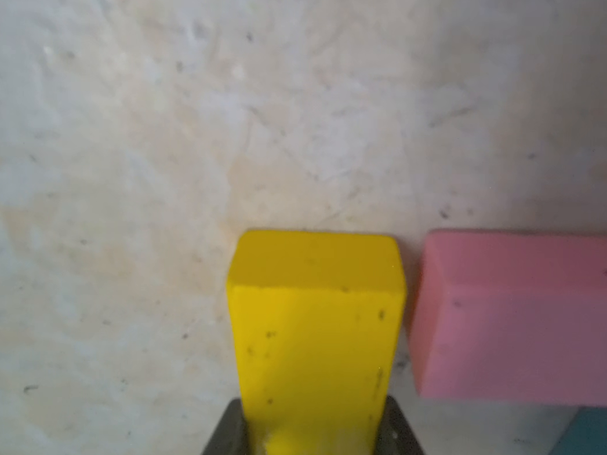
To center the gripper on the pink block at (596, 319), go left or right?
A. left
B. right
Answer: B
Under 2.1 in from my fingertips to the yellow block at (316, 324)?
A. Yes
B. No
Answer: A
